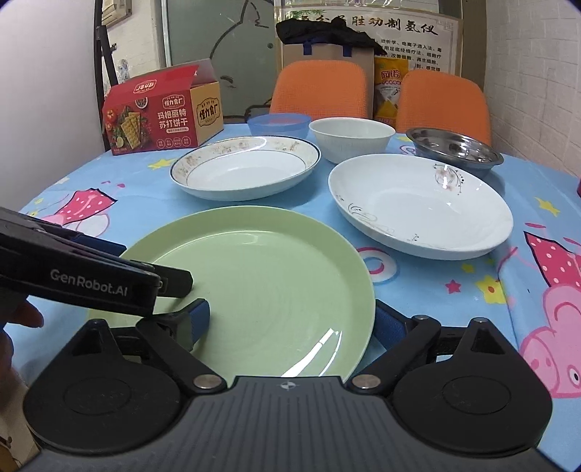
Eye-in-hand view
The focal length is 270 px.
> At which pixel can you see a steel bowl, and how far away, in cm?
(454, 147), 33.2 centimeters
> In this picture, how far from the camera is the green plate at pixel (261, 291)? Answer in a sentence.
Looking through the camera, the green plate at pixel (261, 291) is about 15.6 centimeters away.
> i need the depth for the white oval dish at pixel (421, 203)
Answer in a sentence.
The camera sees the white oval dish at pixel (421, 203) at a depth of 25.5 centimeters.
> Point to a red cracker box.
(163, 113)
